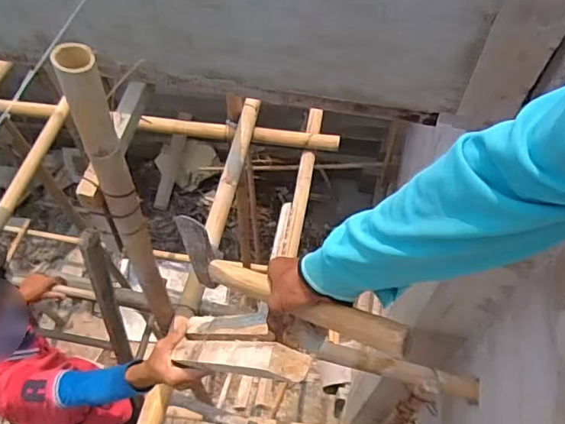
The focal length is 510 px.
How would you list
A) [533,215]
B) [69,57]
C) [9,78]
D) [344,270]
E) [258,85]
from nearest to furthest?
[533,215]
[344,270]
[69,57]
[258,85]
[9,78]

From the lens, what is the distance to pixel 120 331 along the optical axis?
5.628 ft

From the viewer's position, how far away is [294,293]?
1.874 feet

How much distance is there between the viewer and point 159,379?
0.903 m

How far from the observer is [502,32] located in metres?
0.813

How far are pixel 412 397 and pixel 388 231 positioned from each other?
1353 millimetres

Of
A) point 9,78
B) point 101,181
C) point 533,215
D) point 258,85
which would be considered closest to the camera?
point 533,215

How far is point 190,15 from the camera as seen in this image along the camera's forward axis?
929mm

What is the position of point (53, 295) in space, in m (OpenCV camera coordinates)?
(-0.716, 0.260, 1.594)

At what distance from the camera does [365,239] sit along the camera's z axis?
481 mm

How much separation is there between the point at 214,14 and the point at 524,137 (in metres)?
0.707

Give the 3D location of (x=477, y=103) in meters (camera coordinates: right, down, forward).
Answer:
(0.372, -0.207, 0.971)

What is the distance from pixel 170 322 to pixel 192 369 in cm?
75.0

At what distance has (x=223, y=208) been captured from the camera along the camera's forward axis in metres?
1.839

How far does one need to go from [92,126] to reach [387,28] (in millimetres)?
526

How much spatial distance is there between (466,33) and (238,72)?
0.441 meters

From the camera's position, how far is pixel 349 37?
35.86 inches

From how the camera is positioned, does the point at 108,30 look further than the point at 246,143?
No

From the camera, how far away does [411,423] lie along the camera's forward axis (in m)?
2.021

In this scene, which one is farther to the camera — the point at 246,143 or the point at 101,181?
the point at 246,143

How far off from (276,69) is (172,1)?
0.754 ft

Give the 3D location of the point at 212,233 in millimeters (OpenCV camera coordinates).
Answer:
(-249, 76, 1821)

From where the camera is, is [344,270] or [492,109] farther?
[492,109]
